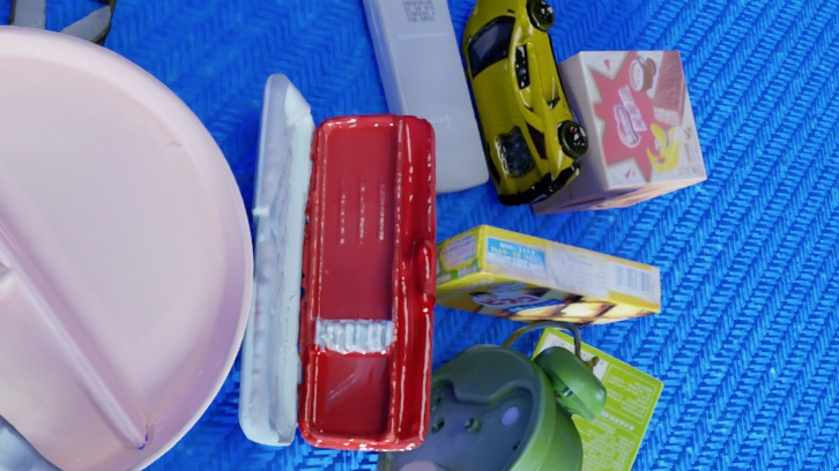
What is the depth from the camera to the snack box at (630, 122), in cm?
72.6
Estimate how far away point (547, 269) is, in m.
0.646
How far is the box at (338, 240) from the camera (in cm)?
58.8
